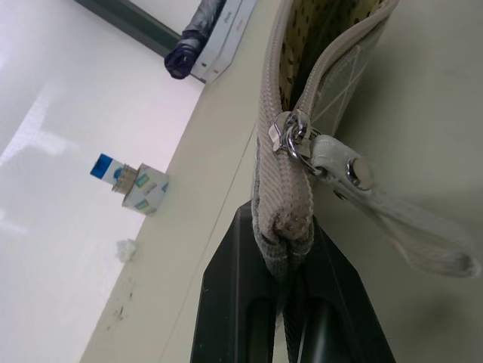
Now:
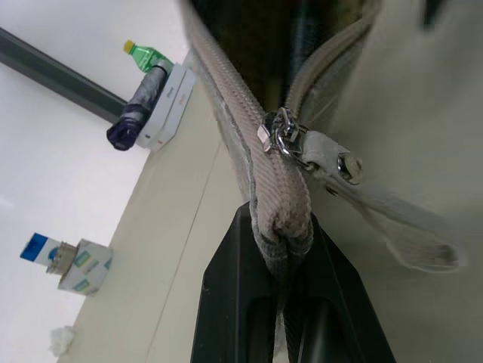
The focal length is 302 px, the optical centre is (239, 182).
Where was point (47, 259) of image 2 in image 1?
[113, 178]
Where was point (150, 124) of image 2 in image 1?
[206, 52]
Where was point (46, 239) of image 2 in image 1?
[111, 160]
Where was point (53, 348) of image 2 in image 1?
[119, 255]
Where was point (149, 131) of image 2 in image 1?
[205, 60]
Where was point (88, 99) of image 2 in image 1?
[145, 32]
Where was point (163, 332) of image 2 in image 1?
[217, 236]
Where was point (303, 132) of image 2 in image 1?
on the gripper
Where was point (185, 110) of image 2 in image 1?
[242, 37]
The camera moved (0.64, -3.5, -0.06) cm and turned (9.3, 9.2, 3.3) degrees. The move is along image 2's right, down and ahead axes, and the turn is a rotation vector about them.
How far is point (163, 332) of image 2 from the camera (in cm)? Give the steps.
Match in image 1: (217, 236)
Lens distortion: small
Without the rotation = (217, 236) rotated by (-9.3, -9.2, -3.3) degrees = (170, 293)
Parallax in y = 293 - 332 = -39 px
Pixels from centre = 293 - 182 = 111 px
Depth = (focal length · move down - pixels from centre · move ahead) / parallax = (302 · (-3.5) - 111 · (-0.06)) / (-39) = (-1057 - (-6.66)) / (-39) = -1050.34 / (-39) = 26.9 cm
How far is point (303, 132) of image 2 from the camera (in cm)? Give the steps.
Match in image 1: it moves with the camera, so can't triangulate
Depth by eye ≈ 6.8 cm
